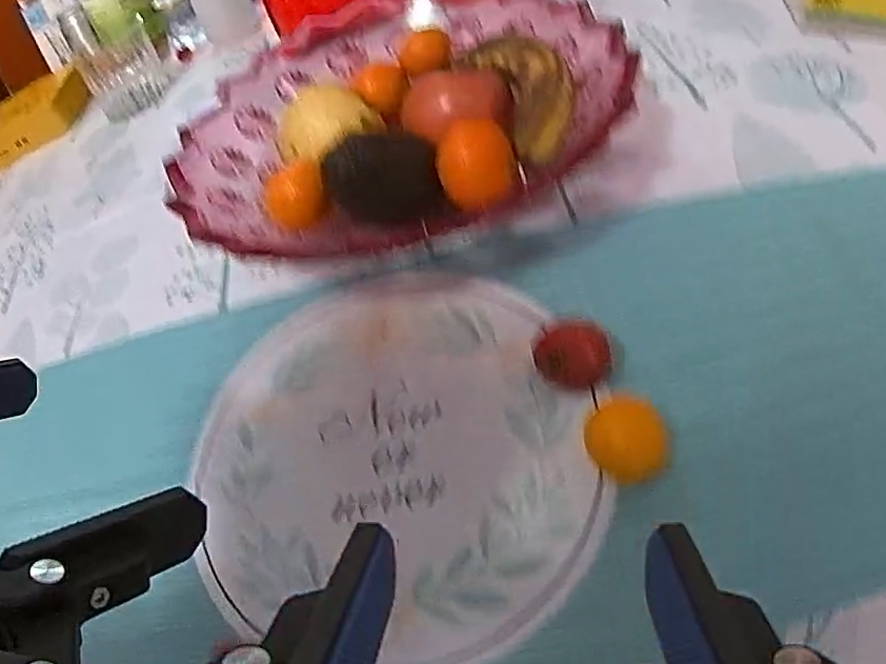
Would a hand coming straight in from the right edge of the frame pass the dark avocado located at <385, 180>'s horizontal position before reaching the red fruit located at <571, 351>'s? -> no
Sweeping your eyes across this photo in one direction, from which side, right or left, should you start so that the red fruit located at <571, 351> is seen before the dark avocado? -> right
